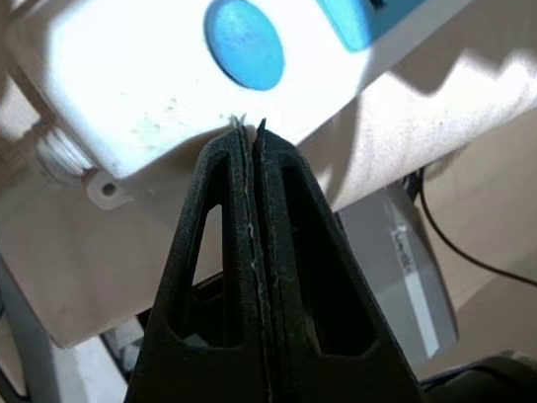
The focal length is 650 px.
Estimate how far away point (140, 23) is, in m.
0.127
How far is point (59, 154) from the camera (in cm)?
13.9
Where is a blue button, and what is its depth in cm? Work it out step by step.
Position in the image: (242, 36)
Endpoints: (214, 58), (273, 28)
Size in pixels = sqrt((273 - 214)^2 + (58 - 28)^2) = 66 px
Real size ≈ 1.4 cm
Distance = focal length * real size / size in pixels = 650 * 1.4 / 66 = 13.8 cm
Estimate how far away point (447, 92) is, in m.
0.195
